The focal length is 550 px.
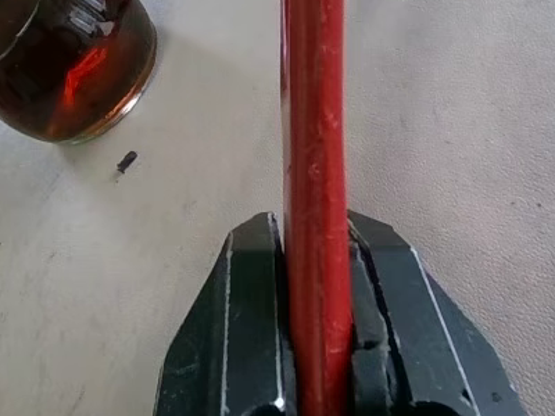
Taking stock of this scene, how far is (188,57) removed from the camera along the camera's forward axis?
168 mm

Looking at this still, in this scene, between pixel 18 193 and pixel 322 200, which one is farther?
pixel 18 193

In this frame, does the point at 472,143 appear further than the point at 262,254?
Yes

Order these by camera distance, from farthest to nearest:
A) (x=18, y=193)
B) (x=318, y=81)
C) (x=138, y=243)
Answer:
1. (x=18, y=193)
2. (x=138, y=243)
3. (x=318, y=81)

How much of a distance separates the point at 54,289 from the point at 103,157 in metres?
0.04

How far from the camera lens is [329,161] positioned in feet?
0.20

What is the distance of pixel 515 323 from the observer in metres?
0.10

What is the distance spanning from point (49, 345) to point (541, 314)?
0.388 feet

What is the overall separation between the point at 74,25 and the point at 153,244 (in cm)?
6.4

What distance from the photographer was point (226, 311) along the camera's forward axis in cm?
6.8

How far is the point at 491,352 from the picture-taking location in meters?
0.07

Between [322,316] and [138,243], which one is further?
[138,243]

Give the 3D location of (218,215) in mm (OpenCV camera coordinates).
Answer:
(-15, 2, 136)

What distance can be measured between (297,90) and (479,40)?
3.00 inches

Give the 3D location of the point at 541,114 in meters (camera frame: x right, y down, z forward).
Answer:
(0.052, -0.018, 0.108)

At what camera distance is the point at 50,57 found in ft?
0.47

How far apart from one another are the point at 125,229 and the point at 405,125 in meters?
0.08

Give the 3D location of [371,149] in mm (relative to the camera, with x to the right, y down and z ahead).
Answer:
(21, -13, 123)

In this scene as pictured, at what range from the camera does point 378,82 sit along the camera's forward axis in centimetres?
12.9

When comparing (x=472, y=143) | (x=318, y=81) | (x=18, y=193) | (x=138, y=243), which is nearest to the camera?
(x=318, y=81)

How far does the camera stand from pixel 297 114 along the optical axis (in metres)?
0.06

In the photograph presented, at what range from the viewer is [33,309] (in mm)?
153
